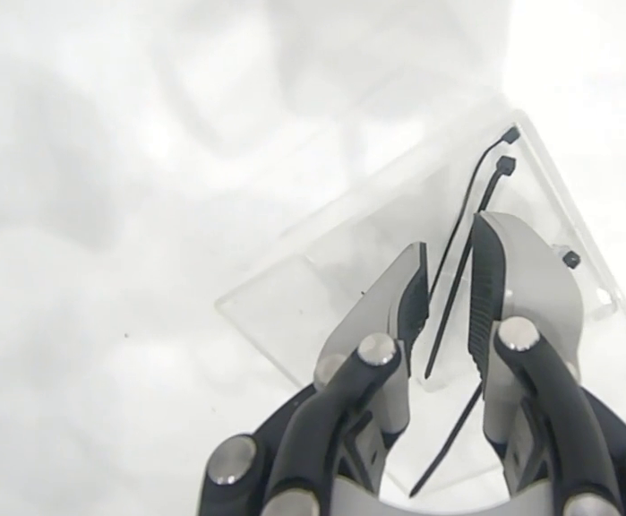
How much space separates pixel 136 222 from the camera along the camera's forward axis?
0.172m

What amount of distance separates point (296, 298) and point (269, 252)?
21mm

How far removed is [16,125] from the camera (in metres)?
0.168

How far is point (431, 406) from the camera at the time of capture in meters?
0.168

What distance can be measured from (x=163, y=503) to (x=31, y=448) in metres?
0.068

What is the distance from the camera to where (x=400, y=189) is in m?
0.129

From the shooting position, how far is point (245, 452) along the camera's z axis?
0.084m

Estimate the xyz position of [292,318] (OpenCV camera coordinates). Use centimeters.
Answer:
(-0.5, 2.4, 17.0)

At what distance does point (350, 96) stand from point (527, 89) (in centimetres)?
5.3

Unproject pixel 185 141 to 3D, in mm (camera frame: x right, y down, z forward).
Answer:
(-38, -39, 149)

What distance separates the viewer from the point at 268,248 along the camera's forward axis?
0.158 m

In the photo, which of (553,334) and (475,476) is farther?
(475,476)

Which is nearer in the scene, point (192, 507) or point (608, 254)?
point (608, 254)

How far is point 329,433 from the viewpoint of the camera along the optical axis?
0.247ft

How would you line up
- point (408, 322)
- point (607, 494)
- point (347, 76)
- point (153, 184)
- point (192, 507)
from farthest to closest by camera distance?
point (192, 507), point (153, 184), point (347, 76), point (408, 322), point (607, 494)

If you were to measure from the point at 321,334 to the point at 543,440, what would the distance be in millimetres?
111

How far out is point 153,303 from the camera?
189mm

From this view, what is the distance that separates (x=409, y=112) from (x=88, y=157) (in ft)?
0.363

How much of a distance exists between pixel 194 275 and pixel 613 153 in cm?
15.6

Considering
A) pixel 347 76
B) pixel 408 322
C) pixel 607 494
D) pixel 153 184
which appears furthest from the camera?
pixel 153 184

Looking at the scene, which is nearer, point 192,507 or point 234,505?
point 234,505

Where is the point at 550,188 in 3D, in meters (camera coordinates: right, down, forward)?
(0.074, -0.022, 0.110)

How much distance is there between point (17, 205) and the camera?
185mm
